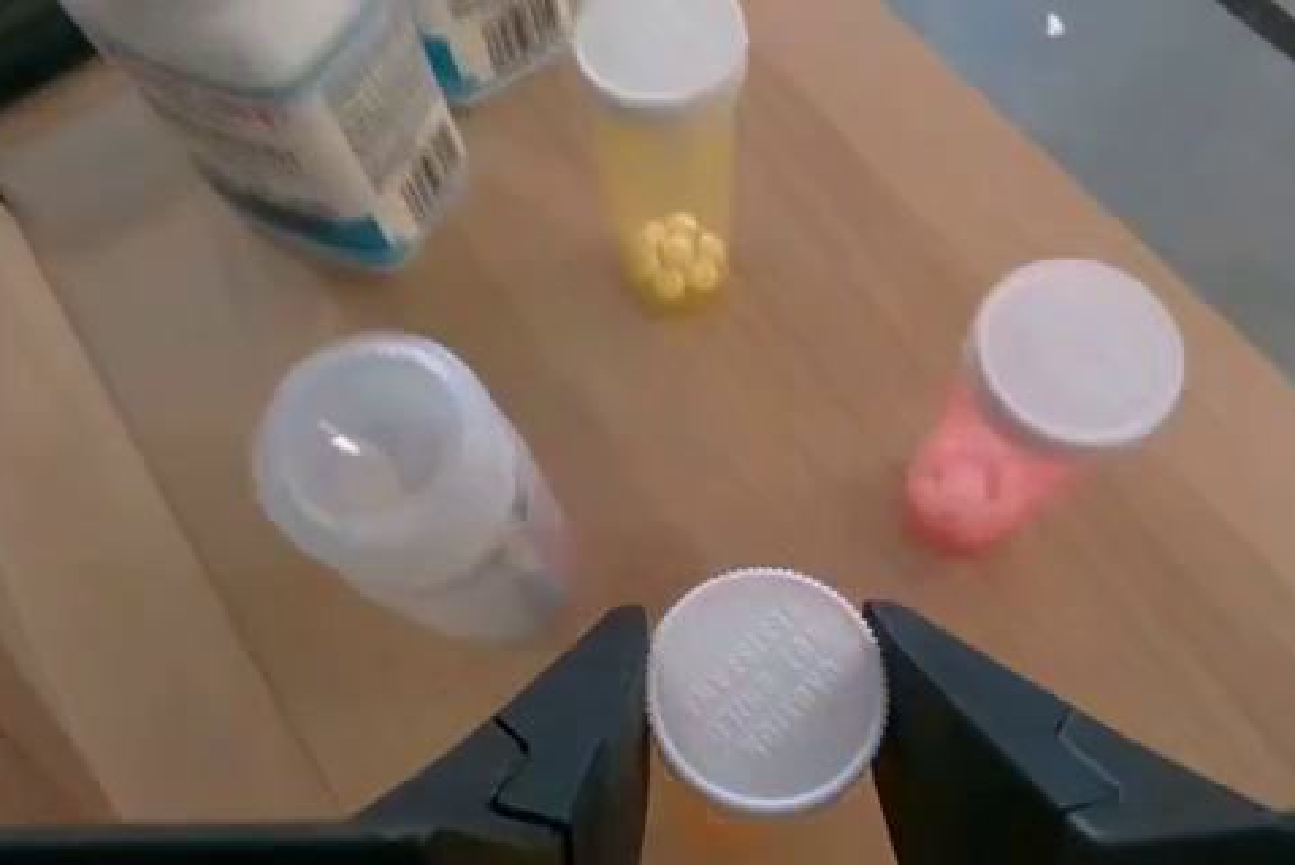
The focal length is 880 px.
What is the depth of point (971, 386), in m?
0.119
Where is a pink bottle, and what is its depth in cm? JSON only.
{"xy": [1071, 383], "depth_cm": 11.1}
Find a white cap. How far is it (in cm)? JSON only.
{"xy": [762, 668], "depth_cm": 9.1}
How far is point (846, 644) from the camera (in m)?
0.093
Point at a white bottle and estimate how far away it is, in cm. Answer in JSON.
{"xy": [402, 486], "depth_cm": 11.4}
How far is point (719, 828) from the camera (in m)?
0.153
